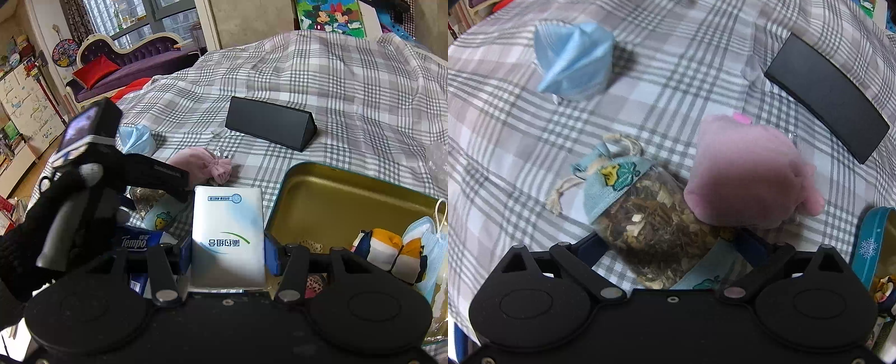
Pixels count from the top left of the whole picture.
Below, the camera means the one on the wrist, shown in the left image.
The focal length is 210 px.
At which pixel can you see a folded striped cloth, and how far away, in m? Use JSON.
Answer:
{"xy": [389, 252], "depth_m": 0.160}

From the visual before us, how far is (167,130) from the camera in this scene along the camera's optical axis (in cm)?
47.4

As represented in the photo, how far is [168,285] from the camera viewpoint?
0.199 ft

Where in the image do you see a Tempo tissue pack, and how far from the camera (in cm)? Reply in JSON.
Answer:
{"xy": [137, 241], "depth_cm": 21.6}

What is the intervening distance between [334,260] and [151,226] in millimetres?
264

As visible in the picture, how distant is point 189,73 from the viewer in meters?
0.60

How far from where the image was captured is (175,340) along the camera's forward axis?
3.9 centimetres

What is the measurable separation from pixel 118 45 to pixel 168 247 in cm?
275.6

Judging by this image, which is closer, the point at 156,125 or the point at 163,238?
the point at 163,238

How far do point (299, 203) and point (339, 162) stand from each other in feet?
0.35

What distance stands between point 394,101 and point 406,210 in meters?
0.32

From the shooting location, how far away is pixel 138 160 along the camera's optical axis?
0.694 feet

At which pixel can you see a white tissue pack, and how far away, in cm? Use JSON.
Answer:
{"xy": [228, 224], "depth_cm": 12.6}

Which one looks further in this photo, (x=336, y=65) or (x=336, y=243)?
(x=336, y=65)

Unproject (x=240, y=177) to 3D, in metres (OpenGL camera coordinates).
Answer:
(0.017, 0.011, -0.320)

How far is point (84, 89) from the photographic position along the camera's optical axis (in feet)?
5.29

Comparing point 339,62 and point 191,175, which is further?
point 339,62

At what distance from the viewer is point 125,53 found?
1695 mm

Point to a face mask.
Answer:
(431, 241)

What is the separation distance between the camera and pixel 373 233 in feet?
0.59

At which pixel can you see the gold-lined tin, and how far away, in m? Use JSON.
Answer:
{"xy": [336, 196], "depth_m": 0.255}

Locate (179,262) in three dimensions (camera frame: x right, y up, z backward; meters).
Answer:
(-0.024, -0.037, -0.093)
